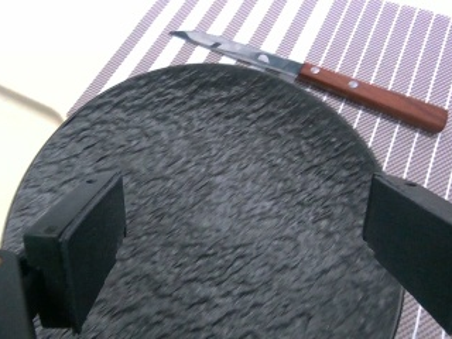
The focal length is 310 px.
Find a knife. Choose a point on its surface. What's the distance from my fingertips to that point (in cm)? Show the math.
Where the fingertips would meet: at (239, 187), depth ≈ 11.2 cm
Knife: at (418, 113), depth ≈ 19.4 cm
Ahead = object depth − fingertip depth = 19.4 − 11.2 = 8.2 cm
Right of the fingertips ≈ 12.1 cm
Down from the fingertips ≈ -4.2 cm
Total distance = √(ahead² + right² + down²) = √(8.2² + 12.1² + (-4.2)²) = 15.2 cm
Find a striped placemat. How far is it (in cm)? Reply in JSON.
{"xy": [439, 58], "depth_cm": 22.3}
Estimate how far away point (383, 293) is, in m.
0.15
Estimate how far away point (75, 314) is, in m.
0.07
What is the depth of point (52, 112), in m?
0.21
